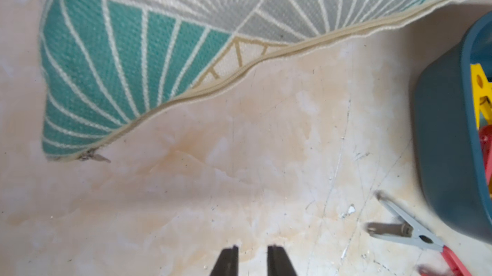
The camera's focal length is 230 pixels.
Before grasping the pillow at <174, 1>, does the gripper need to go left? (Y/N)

Y.

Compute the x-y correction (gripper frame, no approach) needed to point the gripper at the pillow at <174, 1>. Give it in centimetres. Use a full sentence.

Move the gripper 3.0 cm to the left and 8.8 cm up.

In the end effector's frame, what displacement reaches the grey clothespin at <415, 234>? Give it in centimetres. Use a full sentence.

It's 13.0 cm to the right, 6.6 cm down and 6.6 cm forward in the gripper's frame.

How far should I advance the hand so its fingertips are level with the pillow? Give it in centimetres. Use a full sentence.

Only counting the approach direction, the pillow is forward of the fingertip plane by 4.0 cm.

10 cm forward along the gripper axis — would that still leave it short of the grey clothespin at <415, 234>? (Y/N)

N.

